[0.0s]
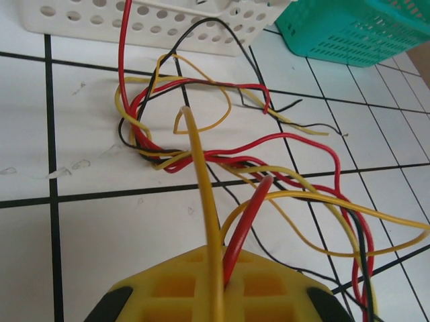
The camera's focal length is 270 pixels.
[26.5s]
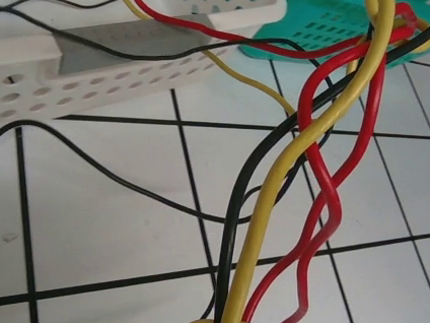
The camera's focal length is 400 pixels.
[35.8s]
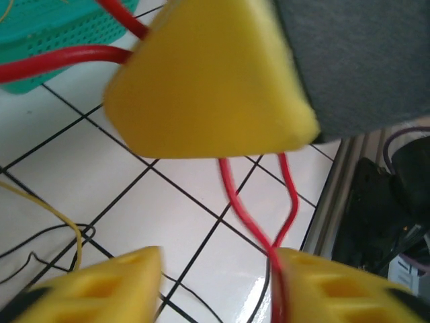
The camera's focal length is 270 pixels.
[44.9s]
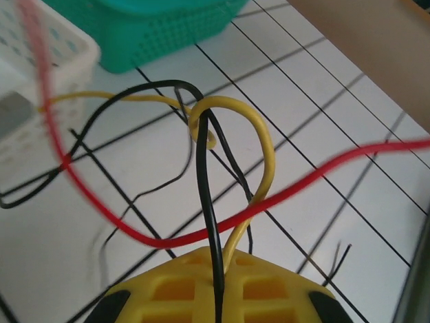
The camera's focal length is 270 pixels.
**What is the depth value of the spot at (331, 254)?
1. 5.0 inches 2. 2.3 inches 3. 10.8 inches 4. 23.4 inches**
3.

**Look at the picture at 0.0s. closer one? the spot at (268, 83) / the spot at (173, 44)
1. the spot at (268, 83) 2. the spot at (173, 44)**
2.

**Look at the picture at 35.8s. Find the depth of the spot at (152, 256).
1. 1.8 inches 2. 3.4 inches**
2.

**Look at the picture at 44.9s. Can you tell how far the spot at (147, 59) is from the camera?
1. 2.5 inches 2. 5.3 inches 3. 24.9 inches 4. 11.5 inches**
4.

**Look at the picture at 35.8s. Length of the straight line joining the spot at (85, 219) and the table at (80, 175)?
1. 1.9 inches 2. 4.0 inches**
1.

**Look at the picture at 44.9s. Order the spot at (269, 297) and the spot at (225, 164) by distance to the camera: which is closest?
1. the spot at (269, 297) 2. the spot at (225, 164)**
1.

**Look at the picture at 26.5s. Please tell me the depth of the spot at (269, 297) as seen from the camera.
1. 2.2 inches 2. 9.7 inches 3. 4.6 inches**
2.

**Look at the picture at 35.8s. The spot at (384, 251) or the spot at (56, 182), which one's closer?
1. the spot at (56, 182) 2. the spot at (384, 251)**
1.

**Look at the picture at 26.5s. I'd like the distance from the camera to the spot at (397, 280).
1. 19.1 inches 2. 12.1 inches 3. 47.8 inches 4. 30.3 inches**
2.

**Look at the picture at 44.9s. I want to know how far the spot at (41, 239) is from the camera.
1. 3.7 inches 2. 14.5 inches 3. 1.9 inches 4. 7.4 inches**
4.

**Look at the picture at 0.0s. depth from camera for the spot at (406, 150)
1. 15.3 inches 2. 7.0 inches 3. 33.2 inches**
1.

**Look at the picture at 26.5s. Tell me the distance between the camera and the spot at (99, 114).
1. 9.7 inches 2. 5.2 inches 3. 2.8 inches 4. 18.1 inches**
1.

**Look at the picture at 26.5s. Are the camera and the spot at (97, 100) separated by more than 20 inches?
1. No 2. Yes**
1.

